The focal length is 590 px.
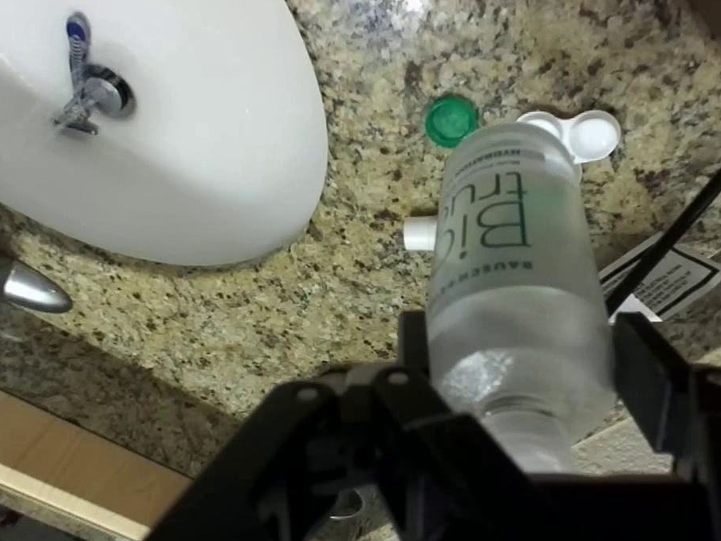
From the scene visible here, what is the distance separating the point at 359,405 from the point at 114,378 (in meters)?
0.541

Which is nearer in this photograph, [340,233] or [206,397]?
[340,233]

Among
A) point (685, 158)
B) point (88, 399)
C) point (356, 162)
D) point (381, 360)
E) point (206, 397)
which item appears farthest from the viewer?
point (206, 397)

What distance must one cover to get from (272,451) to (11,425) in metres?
0.527

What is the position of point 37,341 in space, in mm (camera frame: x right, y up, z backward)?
(-304, -67, -588)

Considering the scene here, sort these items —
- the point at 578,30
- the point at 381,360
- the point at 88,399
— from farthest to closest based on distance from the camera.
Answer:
the point at 88,399 → the point at 381,360 → the point at 578,30

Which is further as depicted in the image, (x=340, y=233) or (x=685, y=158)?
(x=340, y=233)

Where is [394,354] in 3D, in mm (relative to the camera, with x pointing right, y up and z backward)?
(30, -74, -510)

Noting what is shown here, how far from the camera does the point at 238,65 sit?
0.397m

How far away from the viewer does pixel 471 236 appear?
0.171m

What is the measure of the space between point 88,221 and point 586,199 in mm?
418

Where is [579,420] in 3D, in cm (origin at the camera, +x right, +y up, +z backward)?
(5.7, -3.9, -14.7)

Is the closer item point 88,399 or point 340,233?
point 340,233

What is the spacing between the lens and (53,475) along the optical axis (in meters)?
0.523

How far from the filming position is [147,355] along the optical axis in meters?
0.600

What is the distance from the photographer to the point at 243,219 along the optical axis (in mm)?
482

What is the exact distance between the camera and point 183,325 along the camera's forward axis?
1.832 feet

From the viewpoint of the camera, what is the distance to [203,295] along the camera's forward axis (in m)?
0.526

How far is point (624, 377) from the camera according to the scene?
149mm

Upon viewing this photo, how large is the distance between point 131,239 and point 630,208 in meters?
0.411

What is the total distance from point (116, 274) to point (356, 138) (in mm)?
274

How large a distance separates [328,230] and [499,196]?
275 millimetres

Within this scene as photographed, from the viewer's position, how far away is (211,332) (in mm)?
555
